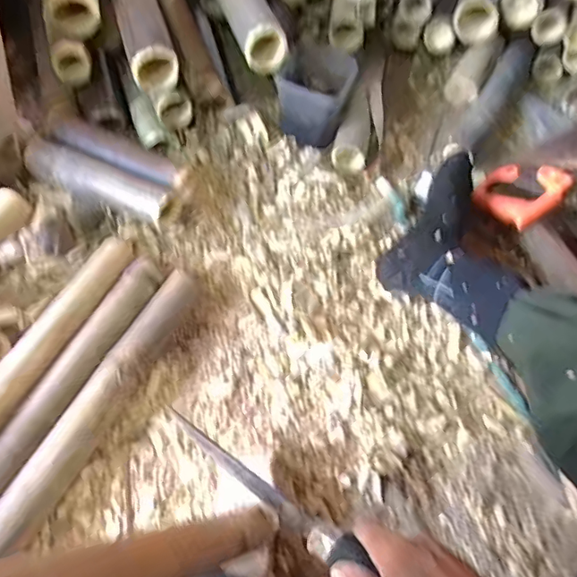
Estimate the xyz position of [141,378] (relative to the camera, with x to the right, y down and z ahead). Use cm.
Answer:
(-18.3, 11.3, 65.9)

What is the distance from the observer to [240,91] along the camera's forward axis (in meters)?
0.97

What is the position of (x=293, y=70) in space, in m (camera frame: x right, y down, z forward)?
(0.008, -0.351, 0.861)

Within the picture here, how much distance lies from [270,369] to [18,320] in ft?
1.14

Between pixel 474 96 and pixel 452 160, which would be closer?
pixel 452 160

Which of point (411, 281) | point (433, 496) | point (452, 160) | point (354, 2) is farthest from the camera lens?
point (354, 2)

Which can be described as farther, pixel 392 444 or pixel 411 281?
pixel 411 281

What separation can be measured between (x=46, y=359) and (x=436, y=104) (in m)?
0.76

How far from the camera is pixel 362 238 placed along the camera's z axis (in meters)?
0.80

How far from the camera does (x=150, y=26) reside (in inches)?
31.29

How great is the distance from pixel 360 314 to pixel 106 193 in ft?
1.34

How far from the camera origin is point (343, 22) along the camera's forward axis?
925 millimetres

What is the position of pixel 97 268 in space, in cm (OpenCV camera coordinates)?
(-25.5, -2.6, 70.7)

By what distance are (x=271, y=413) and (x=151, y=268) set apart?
0.25 m

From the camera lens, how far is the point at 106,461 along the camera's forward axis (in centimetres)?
63.9

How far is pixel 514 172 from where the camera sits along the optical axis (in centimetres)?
83.0

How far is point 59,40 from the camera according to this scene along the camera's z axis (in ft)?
2.62

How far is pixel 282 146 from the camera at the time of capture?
0.87 m

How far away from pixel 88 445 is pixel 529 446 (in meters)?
0.54

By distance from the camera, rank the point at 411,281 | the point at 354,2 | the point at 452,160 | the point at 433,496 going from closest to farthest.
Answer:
1. the point at 433,496
2. the point at 411,281
3. the point at 452,160
4. the point at 354,2

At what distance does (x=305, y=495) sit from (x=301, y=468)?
3.1 cm

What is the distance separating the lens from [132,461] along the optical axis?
637 millimetres

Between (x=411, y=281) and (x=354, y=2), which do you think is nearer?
(x=411, y=281)
